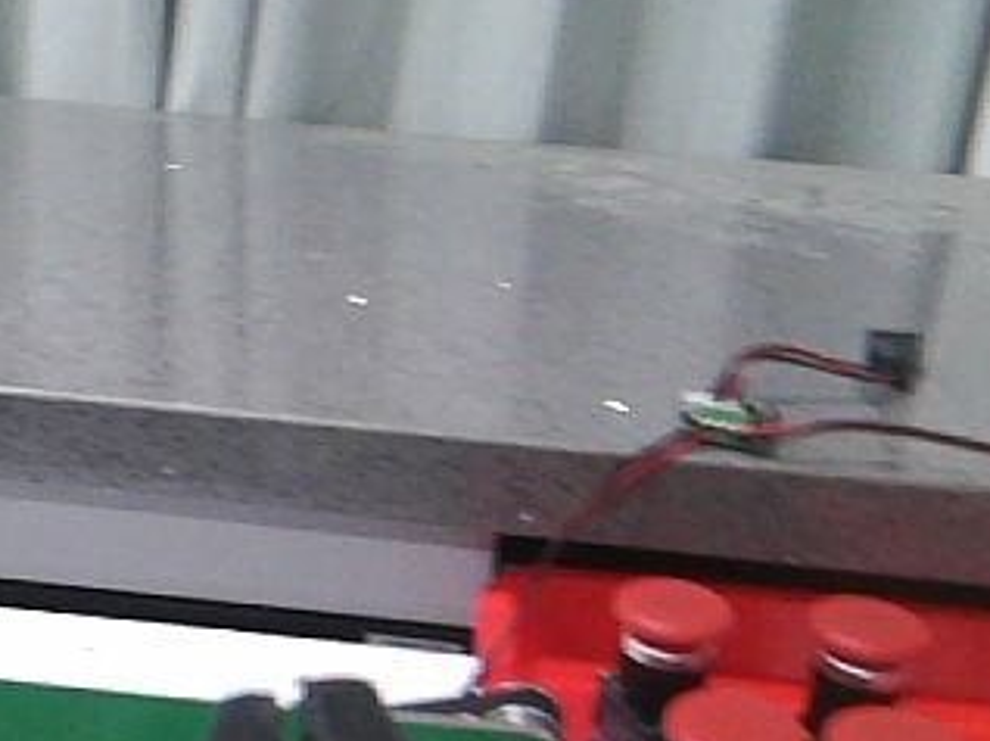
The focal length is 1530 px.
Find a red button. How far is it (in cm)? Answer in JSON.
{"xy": [670, 611], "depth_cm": 48.4}
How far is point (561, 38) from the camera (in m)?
1.14
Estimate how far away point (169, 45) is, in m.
1.18
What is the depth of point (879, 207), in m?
1.01
